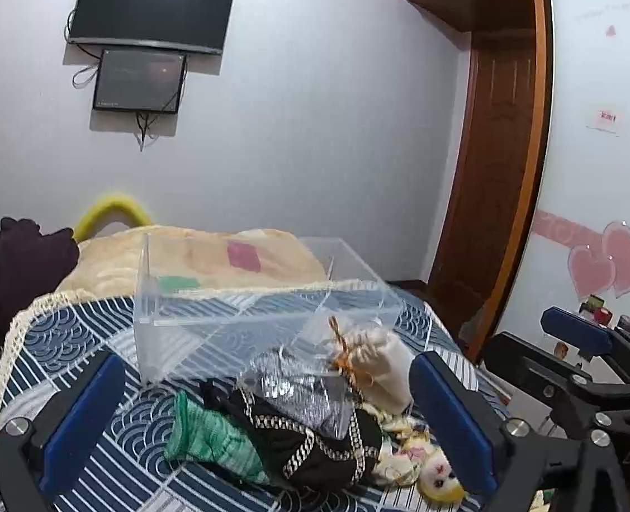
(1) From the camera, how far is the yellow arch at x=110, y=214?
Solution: 1.392m.
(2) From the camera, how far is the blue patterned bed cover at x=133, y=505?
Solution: 0.164m.
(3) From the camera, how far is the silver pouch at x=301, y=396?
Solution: 0.242m.
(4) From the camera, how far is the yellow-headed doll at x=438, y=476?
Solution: 0.219m.
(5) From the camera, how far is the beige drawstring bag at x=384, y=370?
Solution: 0.276m.
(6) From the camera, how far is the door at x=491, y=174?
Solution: 2.003m.
